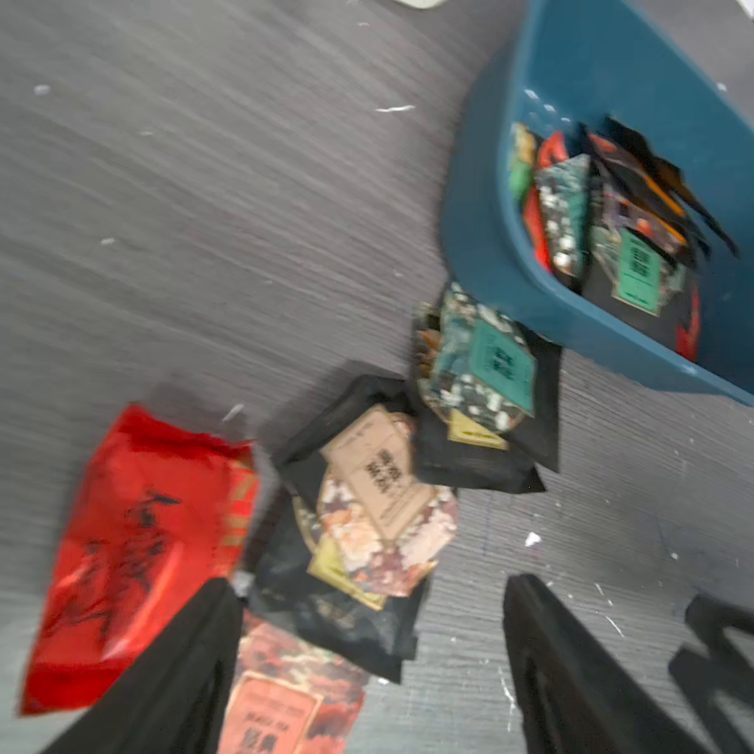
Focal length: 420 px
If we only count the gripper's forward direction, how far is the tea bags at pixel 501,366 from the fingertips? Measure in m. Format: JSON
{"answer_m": 0.138}

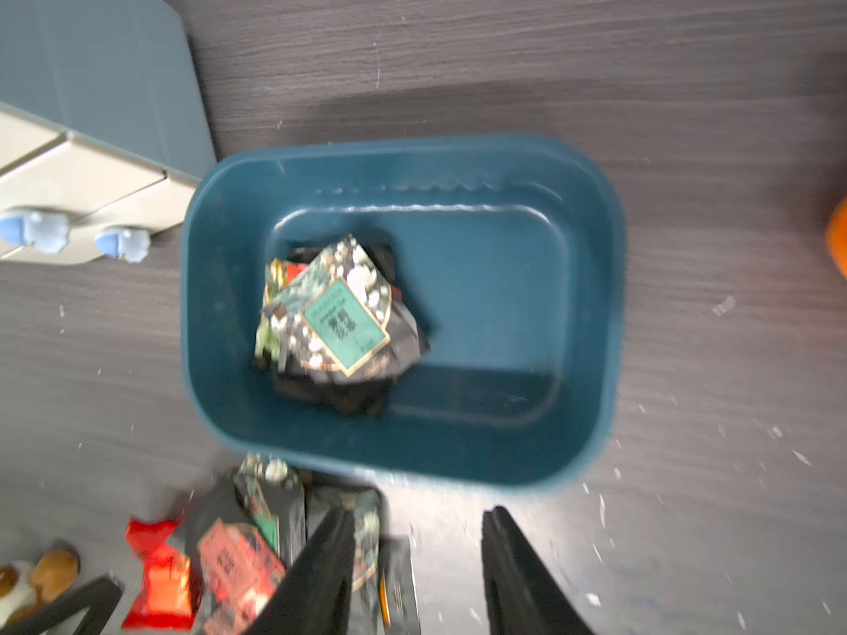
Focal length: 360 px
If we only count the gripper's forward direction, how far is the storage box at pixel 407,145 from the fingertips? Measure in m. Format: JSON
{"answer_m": 0.138}

